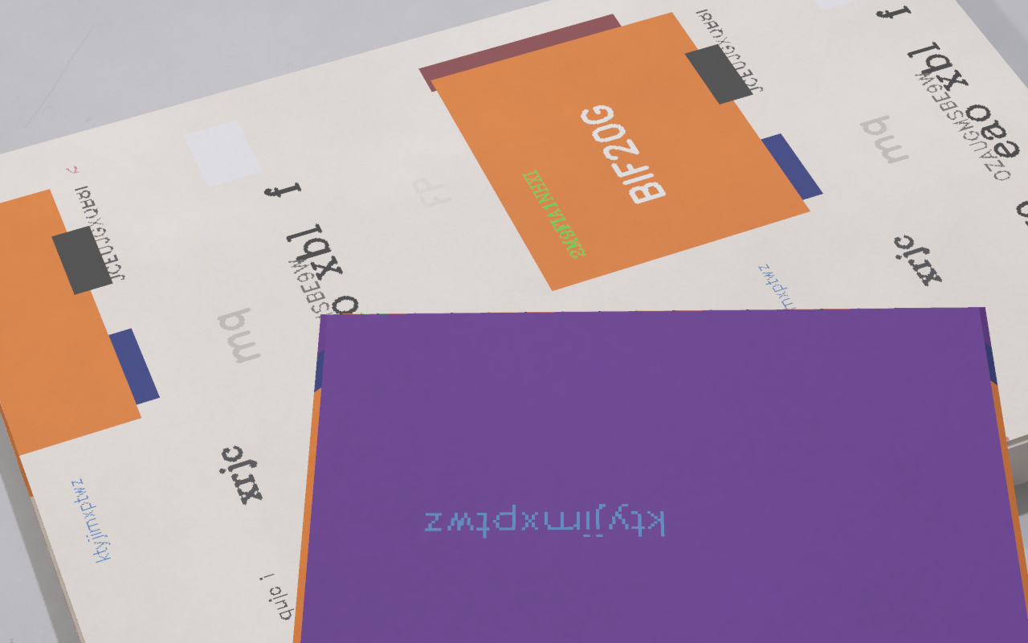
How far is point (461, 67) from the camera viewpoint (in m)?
0.56

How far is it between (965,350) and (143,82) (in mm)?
357

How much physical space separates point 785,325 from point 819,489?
0.02 metres

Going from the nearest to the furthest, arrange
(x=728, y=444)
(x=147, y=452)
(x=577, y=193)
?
(x=728, y=444)
(x=147, y=452)
(x=577, y=193)

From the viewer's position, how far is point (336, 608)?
231mm

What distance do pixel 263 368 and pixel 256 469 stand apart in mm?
26

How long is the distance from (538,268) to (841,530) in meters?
0.28

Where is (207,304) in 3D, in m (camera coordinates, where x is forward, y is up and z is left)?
(0.512, 0.003, 0.061)

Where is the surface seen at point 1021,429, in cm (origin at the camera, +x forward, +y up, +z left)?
(48.4, -2.0, -9.6)

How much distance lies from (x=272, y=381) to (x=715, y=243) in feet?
0.31

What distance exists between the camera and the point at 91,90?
578 mm

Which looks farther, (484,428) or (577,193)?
(577,193)

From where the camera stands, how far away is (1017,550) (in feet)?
0.77

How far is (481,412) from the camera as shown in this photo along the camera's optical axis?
246 mm

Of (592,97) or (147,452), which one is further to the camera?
(592,97)

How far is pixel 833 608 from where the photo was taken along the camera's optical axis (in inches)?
9.03

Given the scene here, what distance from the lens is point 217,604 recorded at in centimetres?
46.1

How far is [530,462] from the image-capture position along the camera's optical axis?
0.24 m

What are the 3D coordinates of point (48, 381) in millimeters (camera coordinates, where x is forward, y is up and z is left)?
(499, -12, 91)

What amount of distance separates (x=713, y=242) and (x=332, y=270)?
0.08m

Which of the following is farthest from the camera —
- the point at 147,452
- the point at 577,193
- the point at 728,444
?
the point at 577,193

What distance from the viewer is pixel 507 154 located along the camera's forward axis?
0.54m

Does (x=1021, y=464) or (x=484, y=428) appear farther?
(x=1021, y=464)
